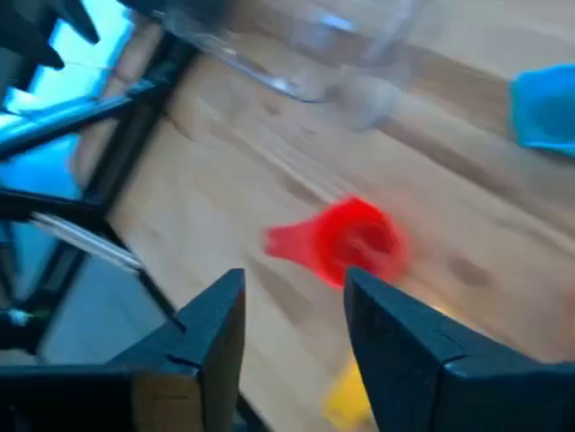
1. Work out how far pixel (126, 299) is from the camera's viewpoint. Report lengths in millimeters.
557
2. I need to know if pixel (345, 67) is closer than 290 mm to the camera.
Nope.
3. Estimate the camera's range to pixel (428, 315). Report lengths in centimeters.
7.8
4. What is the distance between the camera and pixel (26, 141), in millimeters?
449
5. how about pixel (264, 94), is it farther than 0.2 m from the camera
Yep.
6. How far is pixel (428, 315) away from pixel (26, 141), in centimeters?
51.9
